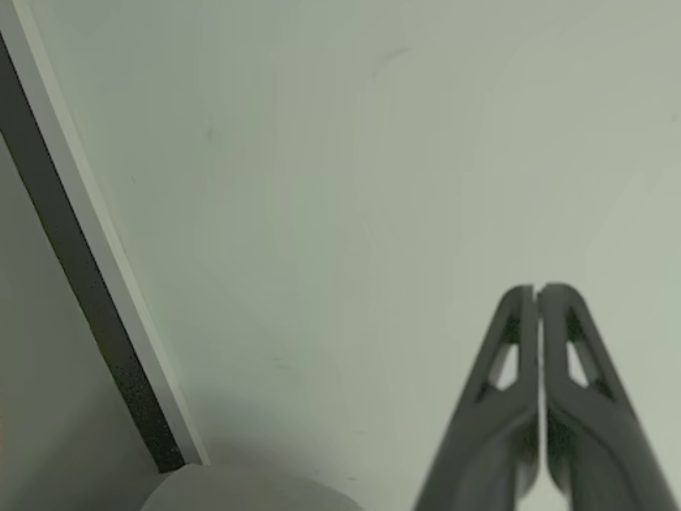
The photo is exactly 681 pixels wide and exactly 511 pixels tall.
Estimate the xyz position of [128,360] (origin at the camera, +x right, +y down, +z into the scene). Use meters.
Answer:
(-0.234, 0.120, 0.821)

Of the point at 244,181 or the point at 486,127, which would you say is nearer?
the point at 486,127

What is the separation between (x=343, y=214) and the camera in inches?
25.10

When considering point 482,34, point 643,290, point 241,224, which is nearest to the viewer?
point 482,34

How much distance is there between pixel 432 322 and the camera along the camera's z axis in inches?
26.88

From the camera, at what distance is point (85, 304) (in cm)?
78.7

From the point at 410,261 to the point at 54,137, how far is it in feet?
1.125

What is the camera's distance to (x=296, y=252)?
67.8 centimetres

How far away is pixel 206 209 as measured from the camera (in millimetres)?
678

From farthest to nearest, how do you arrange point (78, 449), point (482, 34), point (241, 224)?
point (78, 449) > point (241, 224) > point (482, 34)

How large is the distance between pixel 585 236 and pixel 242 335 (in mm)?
397

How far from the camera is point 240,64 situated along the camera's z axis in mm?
581

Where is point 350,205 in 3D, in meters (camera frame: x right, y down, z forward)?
(0.012, -0.048, 0.630)

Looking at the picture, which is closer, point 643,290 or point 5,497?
point 643,290

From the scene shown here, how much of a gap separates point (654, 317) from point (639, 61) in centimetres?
27.0

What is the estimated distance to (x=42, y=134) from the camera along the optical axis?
66.9 centimetres

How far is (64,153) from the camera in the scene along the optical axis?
67.4cm

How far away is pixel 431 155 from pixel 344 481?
1.617 ft

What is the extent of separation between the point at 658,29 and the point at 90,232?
0.573m

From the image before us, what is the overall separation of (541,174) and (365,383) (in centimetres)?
33.8

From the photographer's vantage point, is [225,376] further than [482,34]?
Yes

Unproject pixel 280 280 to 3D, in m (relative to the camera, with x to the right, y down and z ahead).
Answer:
(-0.058, 0.026, 0.706)

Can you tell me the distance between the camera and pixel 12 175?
70.3 centimetres
